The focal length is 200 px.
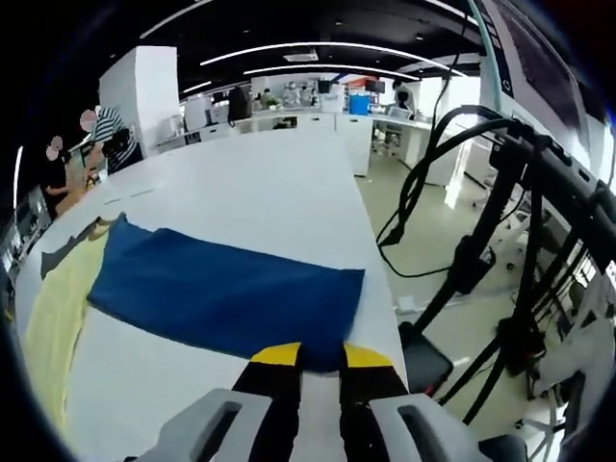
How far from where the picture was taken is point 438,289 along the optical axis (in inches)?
42.72

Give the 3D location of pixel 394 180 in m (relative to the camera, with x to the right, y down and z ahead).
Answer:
(0.975, -0.865, 2.305)

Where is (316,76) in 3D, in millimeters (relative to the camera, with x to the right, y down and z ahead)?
(10, -4912, 4220)

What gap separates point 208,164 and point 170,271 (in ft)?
1.36

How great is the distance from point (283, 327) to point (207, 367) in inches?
2.44

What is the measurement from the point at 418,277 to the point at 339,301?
47.13 inches

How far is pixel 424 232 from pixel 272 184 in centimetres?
155.2

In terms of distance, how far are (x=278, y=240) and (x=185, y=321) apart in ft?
0.40

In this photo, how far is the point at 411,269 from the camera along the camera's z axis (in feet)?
4.03

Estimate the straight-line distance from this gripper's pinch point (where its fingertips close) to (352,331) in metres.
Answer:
0.01

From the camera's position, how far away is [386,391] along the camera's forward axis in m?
0.06

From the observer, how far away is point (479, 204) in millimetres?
1925

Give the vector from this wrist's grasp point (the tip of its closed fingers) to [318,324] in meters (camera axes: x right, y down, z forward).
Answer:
(-0.010, -0.004, 0.005)

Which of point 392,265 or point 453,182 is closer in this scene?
point 392,265

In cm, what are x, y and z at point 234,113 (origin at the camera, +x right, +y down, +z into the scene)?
(-89.4, -150.5, 173.9)

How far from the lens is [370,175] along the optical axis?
239.3 centimetres

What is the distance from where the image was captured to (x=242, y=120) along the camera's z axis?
71.69 inches

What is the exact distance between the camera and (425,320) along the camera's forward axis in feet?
1.39

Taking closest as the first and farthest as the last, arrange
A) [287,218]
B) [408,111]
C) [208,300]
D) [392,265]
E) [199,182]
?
[208,300], [287,218], [199,182], [392,265], [408,111]

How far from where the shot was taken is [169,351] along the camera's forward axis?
0.11 m

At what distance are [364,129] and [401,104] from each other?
1743mm

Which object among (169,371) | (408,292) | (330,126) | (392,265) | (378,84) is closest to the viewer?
(169,371)

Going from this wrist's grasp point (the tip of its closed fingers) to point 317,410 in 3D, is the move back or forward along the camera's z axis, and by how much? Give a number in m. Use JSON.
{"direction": "back", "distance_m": 0.037}

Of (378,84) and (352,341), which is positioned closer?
(352,341)

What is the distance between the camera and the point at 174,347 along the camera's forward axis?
11.3cm

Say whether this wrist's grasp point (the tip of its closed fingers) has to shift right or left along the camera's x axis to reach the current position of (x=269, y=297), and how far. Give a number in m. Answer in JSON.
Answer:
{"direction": "left", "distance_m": 0.046}

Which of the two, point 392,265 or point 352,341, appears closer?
point 352,341
